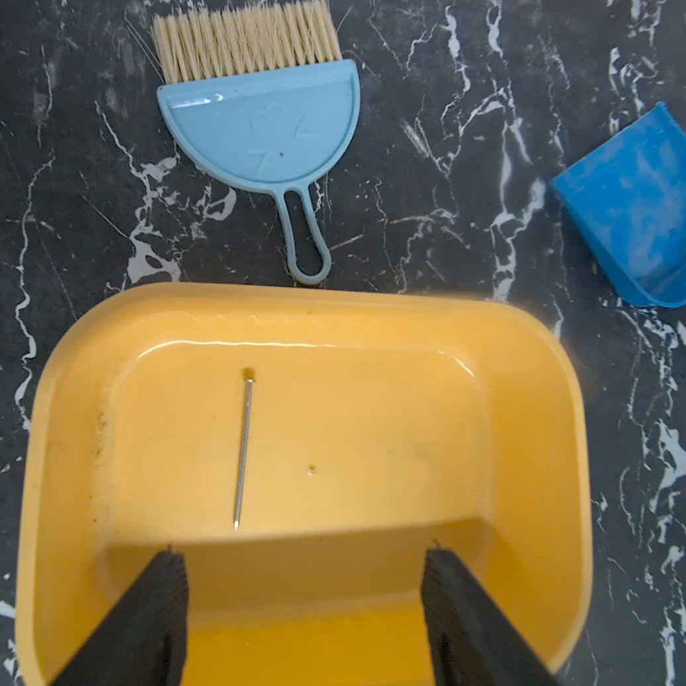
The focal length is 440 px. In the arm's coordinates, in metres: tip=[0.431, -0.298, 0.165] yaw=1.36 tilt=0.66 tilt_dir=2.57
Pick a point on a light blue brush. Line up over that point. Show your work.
Light blue brush: pixel (258, 121)
Spot straight below the gripper: (239, 467)
Gap right in the picture ≈ 0.009 m
Gap up in the picture ≈ 0.179 m
Picture right, in the arm's axes = (cos(yaw), sin(yaw)) = (cos(1.36), sin(1.36)) = (0.209, 0.978)
Picture up, in the arm's axes = (-sin(yaw), cos(yaw)) = (-0.978, 0.209)
Move = gap right * picture right + gap up * picture up = 0.009 * (0.209, 0.978) + 0.179 * (-0.978, 0.209) = (-0.173, 0.046) m
Target = tip + move = (0.431, -0.298) + (-0.173, 0.046) = (0.258, -0.252) m
Length of the move = sqrt((-0.173)^2 + 0.046^2) = 0.179 m
Lined up before the move (within 0.02 m)? 0.179 >= 0.02, so no
